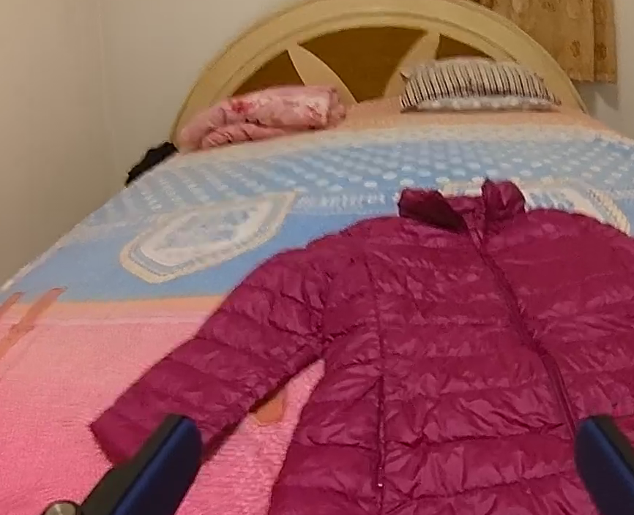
(1) Could you estimate how far the striped pillow near [474, 87] is from the camera?
Solution: around 1.54 meters
(2) how far between the magenta quilted puffer jacket near [456, 383] and the pink folded blanket near [266, 116]
Solution: around 1.30 meters
(3) What is the depth value of the pink folded blanket near [266, 116]?
Solution: around 1.47 meters
(4) From where this photo was taken, how far away is the spot at [438, 127]?
Solution: around 1.33 meters
(5) What is the distance between the striped pillow near [474, 87] and the arched headboard near [368, 10], measured point to point?
Solution: around 0.59 meters
(6) depth check: the spot at [582, 140] beyond the arched headboard near [368, 10]?
Solution: no
(7) Distance between the spot at [266, 194] and the spot at [493, 344] please
Solution: around 0.66 meters
